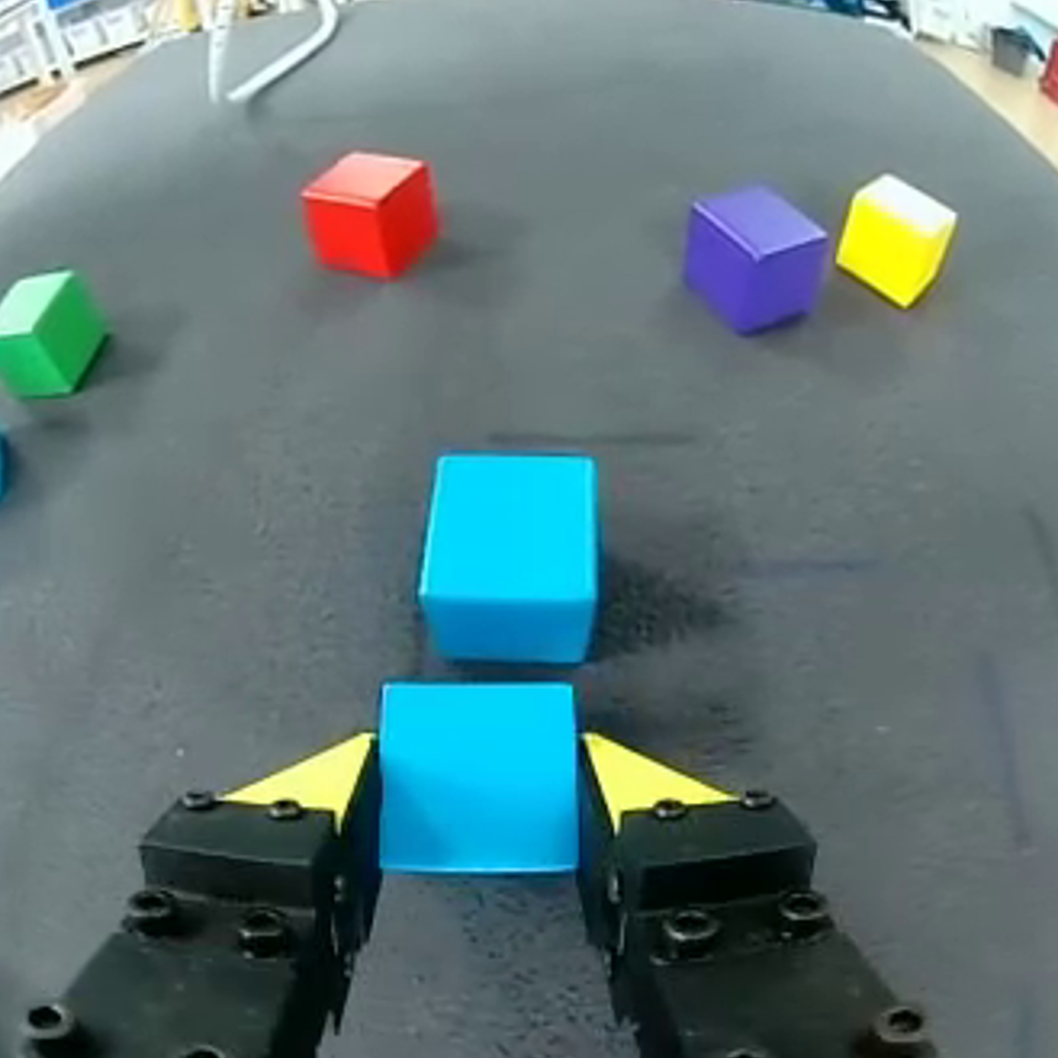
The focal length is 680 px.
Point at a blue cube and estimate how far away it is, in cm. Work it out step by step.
Position in the image: (506, 583)
Endpoints: (422, 559), (596, 559)
Span in the image = 596 − 422 = 174 px
Physical span ≈ 3.0 cm
Depth = focal length × physical span ÷ span in the image = 680 × 3.0 ÷ 174 = 11.7 cm
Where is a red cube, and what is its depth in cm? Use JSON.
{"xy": [371, 213], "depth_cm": 19.0}
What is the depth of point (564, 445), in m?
0.167
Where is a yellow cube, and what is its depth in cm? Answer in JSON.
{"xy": [902, 229], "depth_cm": 17.9}
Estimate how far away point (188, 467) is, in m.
0.169
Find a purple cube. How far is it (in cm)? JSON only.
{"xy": [757, 262], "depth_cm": 16.7}
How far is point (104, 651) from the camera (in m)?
0.139
